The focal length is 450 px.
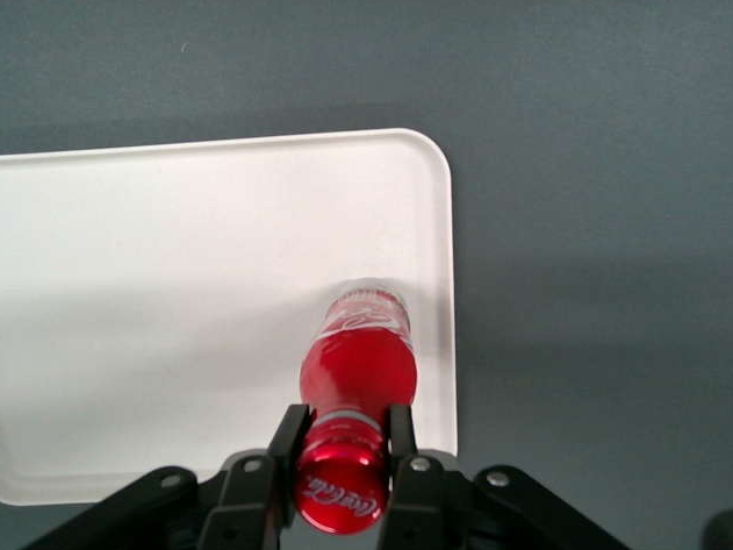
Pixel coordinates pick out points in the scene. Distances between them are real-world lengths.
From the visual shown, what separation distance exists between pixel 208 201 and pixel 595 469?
0.35 m

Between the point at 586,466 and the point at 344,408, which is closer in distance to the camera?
the point at 344,408

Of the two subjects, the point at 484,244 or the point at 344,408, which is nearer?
the point at 344,408

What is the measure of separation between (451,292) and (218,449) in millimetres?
210

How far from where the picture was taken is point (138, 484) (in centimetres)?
10.1

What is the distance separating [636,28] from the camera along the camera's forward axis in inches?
10.84

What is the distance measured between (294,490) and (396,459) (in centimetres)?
3.1

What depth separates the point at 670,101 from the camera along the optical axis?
284 mm

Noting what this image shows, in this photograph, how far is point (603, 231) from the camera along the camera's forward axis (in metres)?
0.30

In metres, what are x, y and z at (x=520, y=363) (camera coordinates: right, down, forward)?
(0.112, 0.064, 0.322)

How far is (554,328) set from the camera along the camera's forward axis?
12.45 inches

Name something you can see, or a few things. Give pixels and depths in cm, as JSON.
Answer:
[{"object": "tray", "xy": [169, 288], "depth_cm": 31.2}, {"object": "cap", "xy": [339, 491], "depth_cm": 12.3}, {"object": "bottle", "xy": [360, 358], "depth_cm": 17.4}]

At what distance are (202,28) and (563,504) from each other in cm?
31.0

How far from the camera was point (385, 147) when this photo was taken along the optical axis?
29.0cm

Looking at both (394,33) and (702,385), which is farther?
(702,385)

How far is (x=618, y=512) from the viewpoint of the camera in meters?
0.35

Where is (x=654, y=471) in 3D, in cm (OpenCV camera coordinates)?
(22.2, 15.1, 33.9)

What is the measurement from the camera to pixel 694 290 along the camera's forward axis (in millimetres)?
309
